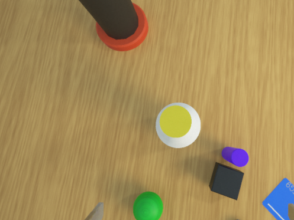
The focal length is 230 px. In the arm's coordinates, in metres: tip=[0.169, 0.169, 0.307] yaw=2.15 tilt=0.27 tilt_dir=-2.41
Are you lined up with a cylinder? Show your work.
Cylinder: pixel (235, 156)
Where the gripper would land: (191, 165)
Gap right in the picture ≈ 0.052 m
Gap up in the picture ≈ 0.020 m
Picture right, in the arm's axes = (cos(yaw), sin(yaw)) = (cos(2.15), sin(2.15)) = (-0.547, 0.837)
Picture up, in the arm's axes = (-sin(yaw), cos(yaw)) = (-0.837, -0.547)
Move = gap right * picture right + gap up * picture up = 0.052 * (-0.547, 0.837) + 0.020 * (-0.837, -0.547) = (-0.045, 0.033) m
New position = tip + move = (0.169, 0.169) + (-0.045, 0.033) = (0.124, 0.202) m
Distance to move = sqrt((-0.045)^2 + 0.033^2) = 0.056 m
Lined up (within 0.02 m)? 0.056 >= 0.02, so no
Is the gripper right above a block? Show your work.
Block: pixel (226, 180)
Where the gripper would land: (191, 165)
Gap right in the picture ≈ 0.047 m
Gap up in the picture ≈ -0.015 m
Picture right, in the arm's axes = (cos(yaw), sin(yaw)) = (cos(2.15), sin(2.15)) = (-0.547, 0.837)
Picture up, in the arm's axes = (-sin(yaw), cos(yaw)) = (-0.837, -0.547)
Move = gap right * picture right + gap up * picture up = 0.047 * (-0.547, 0.837) + (-0.015) * (-0.837, -0.547) = (-0.013, 0.048) m
New position = tip + move = (0.169, 0.169) + (-0.013, 0.048) = (0.156, 0.217) m
Distance to move = sqrt((-0.013)^2 + 0.048^2) = 0.050 m
Lined up (within 0.02 m)? 0.050 >= 0.02, so no
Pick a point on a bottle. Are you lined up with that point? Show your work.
Bottle: pixel (178, 125)
Where the gripper would land: (191, 165)
Gap right in the picture ≈ -0.015 m
Gap up in the picture ≈ 0.053 m
Picture right, in the arm's axes = (cos(yaw), sin(yaw)) = (cos(2.15), sin(2.15)) = (-0.547, 0.837)
Picture up, in the arm's axes = (-sin(yaw), cos(yaw)) = (-0.837, -0.547)
Move = gap right * picture right + gap up * picture up = -0.015 * (-0.547, 0.837) + 0.053 * (-0.837, -0.547) = (-0.036, -0.042) m
New position = tip + move = (0.169, 0.169) + (-0.036, -0.042) = (0.133, 0.127) m
Distance to move = sqrt((-0.036)^2 + (-0.042)^2) = 0.055 m
Lined up (within 0.02 m)? 0.055 >= 0.02, so no
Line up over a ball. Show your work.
Ball: pixel (148, 208)
Where the gripper would land: (191, 165)
Gap right in the picture ≈ -0.060 m
Gap up in the picture ≈ -0.052 m
Picture right, in the arm's axes = (cos(yaw), sin(yaw)) = (cos(2.15), sin(2.15)) = (-0.547, 0.837)
Picture up, in the arm's axes = (-sin(yaw), cos(yaw)) = (-0.837, -0.547)
Move = gap right * picture right + gap up * picture up = -0.060 * (-0.547, 0.837) + (-0.052) * (-0.837, -0.547) = (0.076, -0.022) m
New position = tip + move = (0.169, 0.169) + (0.076, -0.022) = (0.245, 0.147) m
Distance to move = sqrt(0.076^2 + (-0.022)^2) = 0.079 m
Lined up to begin with (within 0.02 m)? 0.079 >= 0.02, so no
